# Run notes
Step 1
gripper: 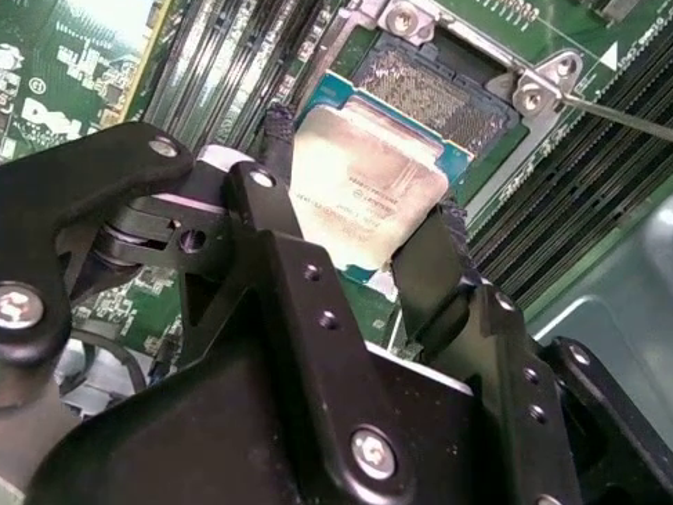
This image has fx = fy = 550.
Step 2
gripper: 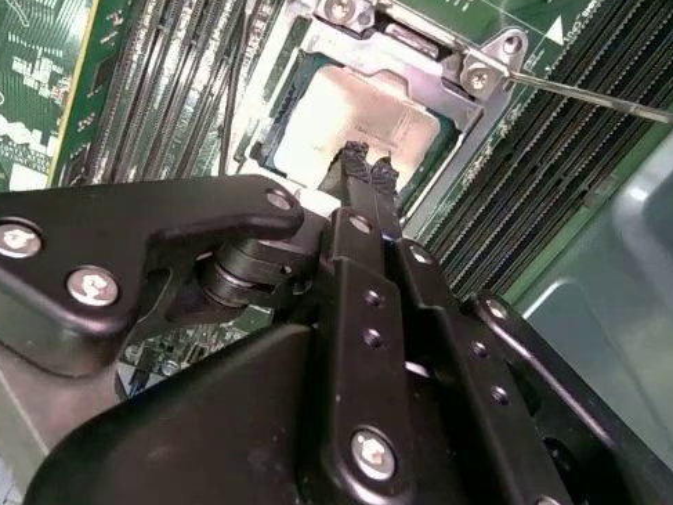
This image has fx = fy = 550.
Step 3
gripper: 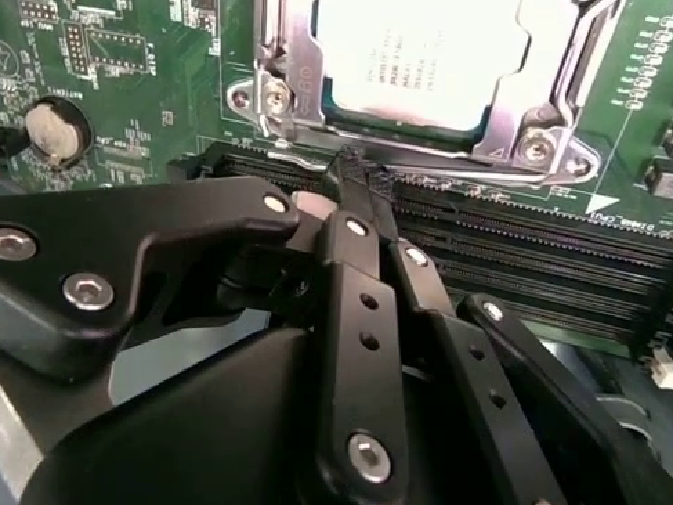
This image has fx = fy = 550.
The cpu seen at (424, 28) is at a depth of 12 cm.
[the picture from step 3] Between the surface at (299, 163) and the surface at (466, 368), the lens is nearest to the surface at (466, 368).
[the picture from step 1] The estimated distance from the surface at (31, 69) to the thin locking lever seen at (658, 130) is 18 cm.
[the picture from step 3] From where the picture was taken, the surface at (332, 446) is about 6 cm away.
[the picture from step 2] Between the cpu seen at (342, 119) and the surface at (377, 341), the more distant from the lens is the cpu seen at (342, 119).
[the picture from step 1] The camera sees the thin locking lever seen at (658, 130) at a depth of 13 cm.
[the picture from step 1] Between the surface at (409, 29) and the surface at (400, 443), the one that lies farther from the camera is the surface at (409, 29).
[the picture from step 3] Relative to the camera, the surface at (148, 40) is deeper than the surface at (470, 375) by 6 cm.
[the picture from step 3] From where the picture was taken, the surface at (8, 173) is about 20 cm away.
